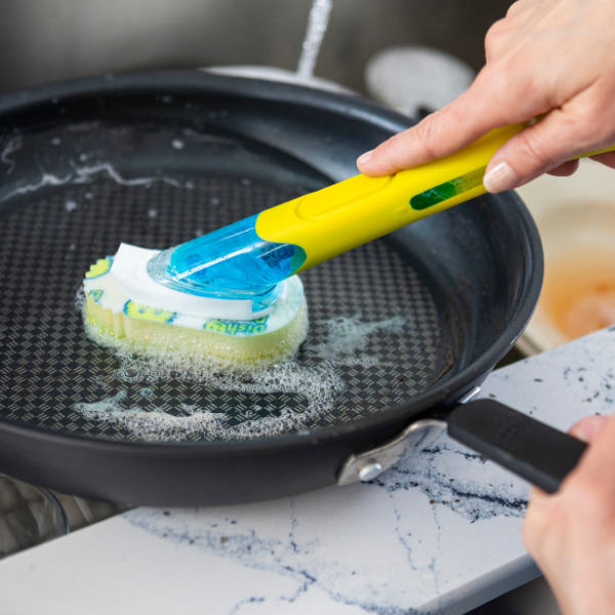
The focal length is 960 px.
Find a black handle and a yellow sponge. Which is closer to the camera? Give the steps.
Black handle: pixel (516, 442), depth ≈ 31.8 cm
Yellow sponge: pixel (192, 330), depth ≈ 42.0 cm
Compare the depths: 31.8 < 42.0
Answer: black handle
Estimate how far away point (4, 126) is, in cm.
49.9
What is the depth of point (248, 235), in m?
0.404
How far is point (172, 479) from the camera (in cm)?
34.5
